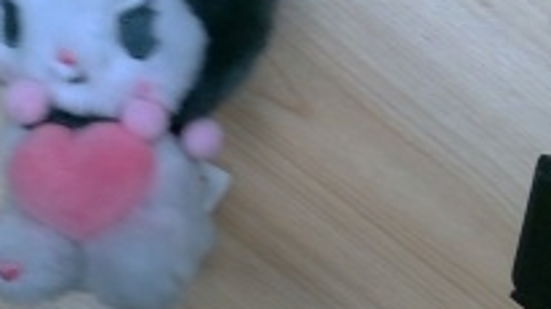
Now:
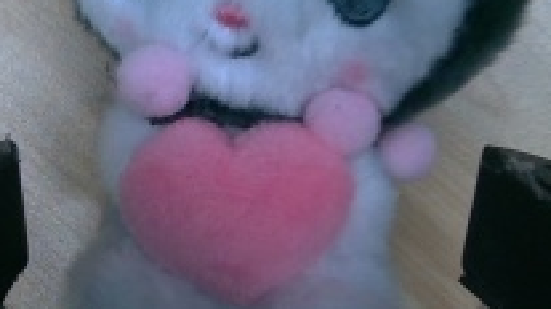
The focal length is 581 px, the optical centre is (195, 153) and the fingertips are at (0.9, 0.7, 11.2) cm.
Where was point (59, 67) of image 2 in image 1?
out of view
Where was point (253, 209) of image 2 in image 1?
[83, 176]
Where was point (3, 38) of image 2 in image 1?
out of view
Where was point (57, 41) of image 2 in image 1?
out of view
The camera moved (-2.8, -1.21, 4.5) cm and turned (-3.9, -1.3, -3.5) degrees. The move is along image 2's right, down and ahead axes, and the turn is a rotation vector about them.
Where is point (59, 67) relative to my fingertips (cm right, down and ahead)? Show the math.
In image 1: out of view, so can't triangulate
Estimated depth ~ 12.5 cm
Right of the camera = (x - centre x) * depth / focal length = (59 - 195) * 12.5 / 581 = -2.9 cm
Down from the camera = (y - centre y) * depth / focal length = (67 - 153) * 12.5 / 581 = -1.9 cm
From the fingertips = (right, down, depth) - fingertips = (-2.9, -1.9, 12.5) - (0.9, 0.7, 11.2) = (-3.8, -2.6, 1.3) cm
Would the fingertips close on that exact spot? no
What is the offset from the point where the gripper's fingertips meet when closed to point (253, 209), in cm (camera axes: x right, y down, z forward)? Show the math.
In image 1: (83, 176)
Lens distortion: small
Without the rotation = (83, 176) rotated by (3.9, 1.3, 3.5) degrees = (97, 130)
Disparity in x = 97 - 253 = -156 px
Pixels from centre = 97 - 195 = -98 px
Depth = (focal length * move right - pixels from centre * move ahead) / disparity = (581 * (-2.8) - (-98) * 4.5) / (-156) = (-1626.8 - (-441)) / (-156) = -1185.8 / (-156) = 7.6 cm
Right of the camera = (x - centre x) * depth / focal length = (253 - 195) * 7.6 / 581 = 0.8 cm
Down from the camera = (y - centre y) * depth / focal length = (209 - 153) * 7.6 / 581 = 0.7 cm
From the fingertips = (right, down, depth) - fingertips = (0.8, 0.7, 7.6) - (0.9, 0.7, 11.2) = (-0.1, 0.0, -3.6) cm
Would the fingertips close on that exact spot? maybe
